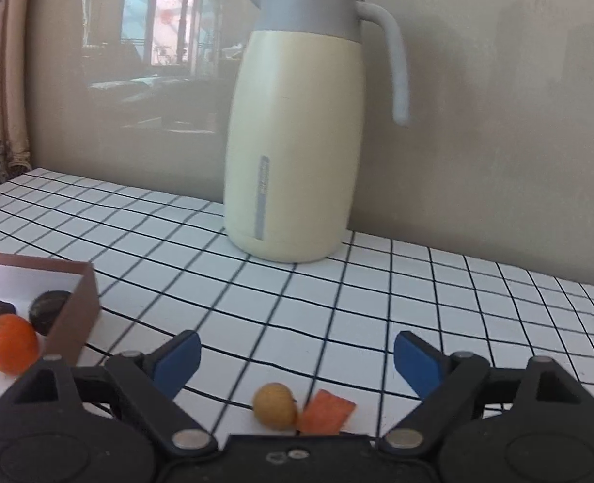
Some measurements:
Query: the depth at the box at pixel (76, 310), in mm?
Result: Somewhere near 207 millimetres.
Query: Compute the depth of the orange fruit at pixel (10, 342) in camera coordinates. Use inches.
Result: The camera is 6.7 inches from the orange fruit at pixel (10, 342).
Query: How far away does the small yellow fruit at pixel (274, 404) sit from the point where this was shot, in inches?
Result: 7.2 inches.
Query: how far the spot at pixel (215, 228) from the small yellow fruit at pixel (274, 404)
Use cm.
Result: About 25.4 centimetres.
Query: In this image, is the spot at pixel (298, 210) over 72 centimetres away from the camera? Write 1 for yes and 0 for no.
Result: 0
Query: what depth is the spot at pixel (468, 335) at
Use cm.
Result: Roughly 28.1 centimetres.
